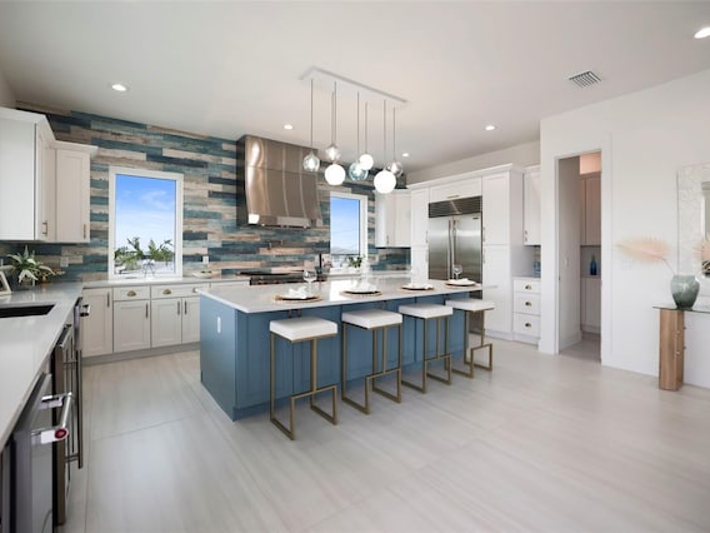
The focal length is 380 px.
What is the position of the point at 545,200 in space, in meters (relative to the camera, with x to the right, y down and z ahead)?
(2.30, -0.79, 4.48)

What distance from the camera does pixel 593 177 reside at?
561 centimetres

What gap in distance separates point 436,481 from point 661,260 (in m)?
3.23

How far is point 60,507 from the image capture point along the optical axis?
5.28ft

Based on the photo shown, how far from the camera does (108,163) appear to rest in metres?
4.52

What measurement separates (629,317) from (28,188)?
18.8 feet

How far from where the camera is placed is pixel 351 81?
353 cm

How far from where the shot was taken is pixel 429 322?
386 cm

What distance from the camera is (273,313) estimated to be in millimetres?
2883

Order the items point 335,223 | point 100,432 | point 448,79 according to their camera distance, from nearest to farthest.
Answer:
point 100,432 < point 448,79 < point 335,223

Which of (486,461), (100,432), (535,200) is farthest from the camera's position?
(535,200)

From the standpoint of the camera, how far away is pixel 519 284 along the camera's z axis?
16.3 ft

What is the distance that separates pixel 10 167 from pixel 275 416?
2.98 metres

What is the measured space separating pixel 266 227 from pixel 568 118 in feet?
13.5

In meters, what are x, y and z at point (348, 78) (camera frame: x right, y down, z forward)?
(-0.06, -1.74, 3.48)

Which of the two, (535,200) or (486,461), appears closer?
(486,461)

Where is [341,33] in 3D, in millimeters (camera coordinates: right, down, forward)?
(-95, -1724, 2782)

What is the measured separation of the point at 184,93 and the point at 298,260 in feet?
9.32

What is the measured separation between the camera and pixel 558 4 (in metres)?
2.44

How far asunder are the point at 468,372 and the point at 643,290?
194cm

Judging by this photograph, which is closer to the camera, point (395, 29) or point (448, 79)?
point (395, 29)

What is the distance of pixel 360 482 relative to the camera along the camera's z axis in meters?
1.98

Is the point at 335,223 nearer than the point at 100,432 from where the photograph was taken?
No
